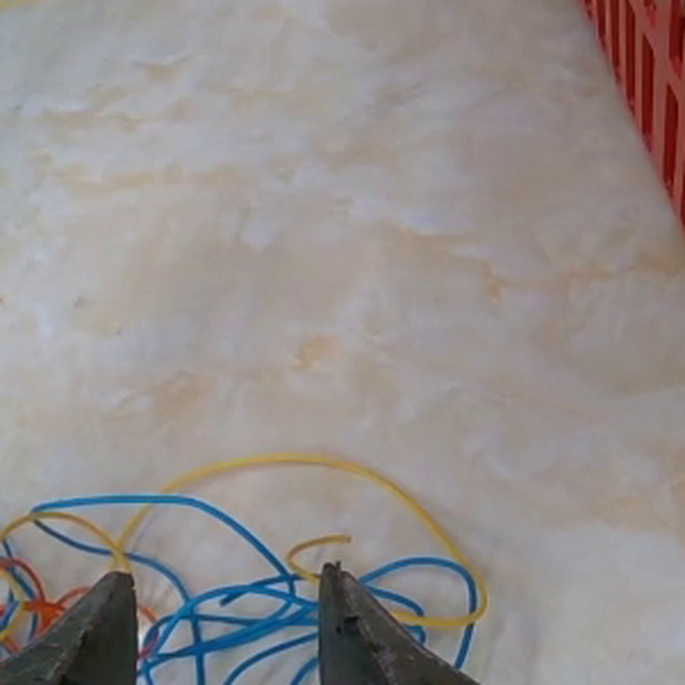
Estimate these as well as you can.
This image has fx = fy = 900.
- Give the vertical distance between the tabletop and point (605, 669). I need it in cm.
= 0.0
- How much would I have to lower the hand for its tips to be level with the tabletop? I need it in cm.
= 11.3
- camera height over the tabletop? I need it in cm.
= 25.0
